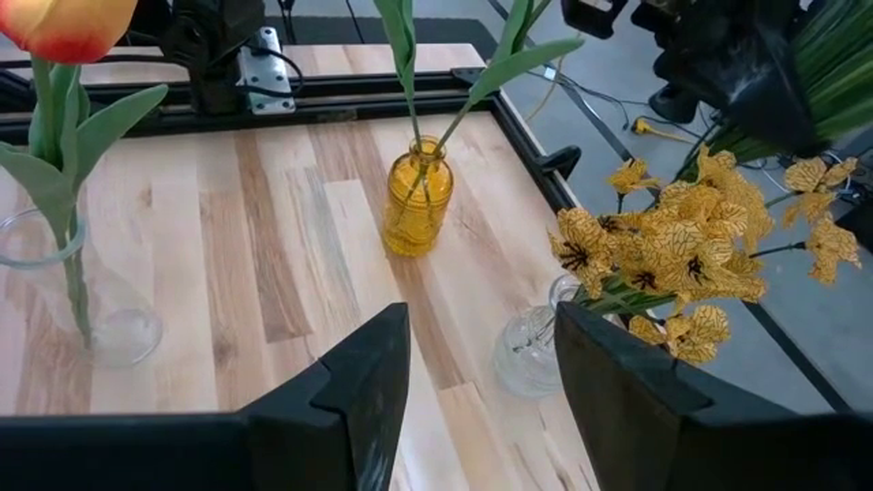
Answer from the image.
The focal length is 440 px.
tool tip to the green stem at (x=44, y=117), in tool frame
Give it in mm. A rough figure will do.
183 millimeters left, 42 millimeters up and 99 millimeters forward
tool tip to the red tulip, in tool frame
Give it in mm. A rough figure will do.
138 millimeters left, 72 millimeters up and 68 millimeters forward
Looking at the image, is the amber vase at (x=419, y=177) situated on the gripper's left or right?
left
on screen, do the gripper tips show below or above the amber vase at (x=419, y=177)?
below
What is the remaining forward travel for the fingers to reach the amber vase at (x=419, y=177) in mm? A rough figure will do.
324 millimeters
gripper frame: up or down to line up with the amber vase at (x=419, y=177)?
down
